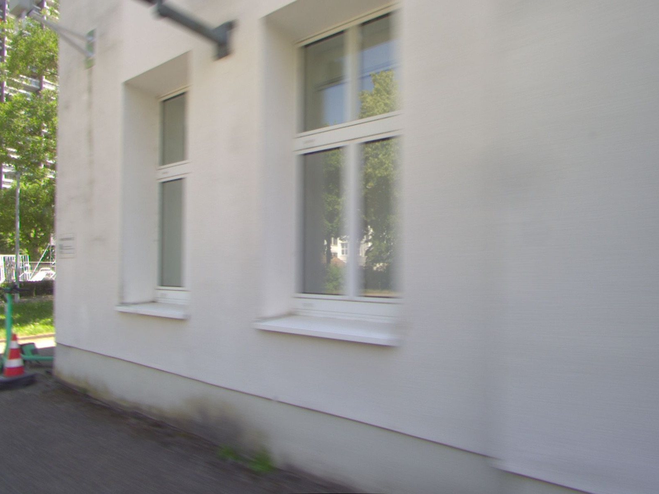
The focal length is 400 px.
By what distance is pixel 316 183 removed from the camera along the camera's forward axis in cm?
379

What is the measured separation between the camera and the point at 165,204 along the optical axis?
181 inches

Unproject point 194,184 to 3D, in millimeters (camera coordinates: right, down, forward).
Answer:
(-1384, -616, 4179)

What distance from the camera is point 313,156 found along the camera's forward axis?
331 cm

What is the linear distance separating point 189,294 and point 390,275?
6.96ft

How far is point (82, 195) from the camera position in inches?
190

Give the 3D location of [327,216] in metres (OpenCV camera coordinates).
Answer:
(-0.02, -0.28, 3.83)

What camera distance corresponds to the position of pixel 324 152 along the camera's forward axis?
3256mm

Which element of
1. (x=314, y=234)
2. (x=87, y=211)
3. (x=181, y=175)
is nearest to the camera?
(x=314, y=234)

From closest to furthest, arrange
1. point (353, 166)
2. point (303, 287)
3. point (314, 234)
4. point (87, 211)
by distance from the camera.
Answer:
1. point (353, 166)
2. point (303, 287)
3. point (314, 234)
4. point (87, 211)

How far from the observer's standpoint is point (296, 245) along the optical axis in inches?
133

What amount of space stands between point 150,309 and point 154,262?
50 centimetres

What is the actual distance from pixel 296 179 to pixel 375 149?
761 mm

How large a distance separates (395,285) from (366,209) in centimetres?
70

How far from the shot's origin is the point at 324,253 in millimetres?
3806

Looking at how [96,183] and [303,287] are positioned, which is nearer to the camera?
[303,287]

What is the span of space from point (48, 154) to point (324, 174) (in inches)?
592

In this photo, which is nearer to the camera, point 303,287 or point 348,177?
point 348,177

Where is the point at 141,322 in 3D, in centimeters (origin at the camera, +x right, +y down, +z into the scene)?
(-179, 69, 388)

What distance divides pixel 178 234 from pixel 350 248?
2.62m

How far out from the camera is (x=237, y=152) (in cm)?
329

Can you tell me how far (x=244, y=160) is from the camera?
3.22m
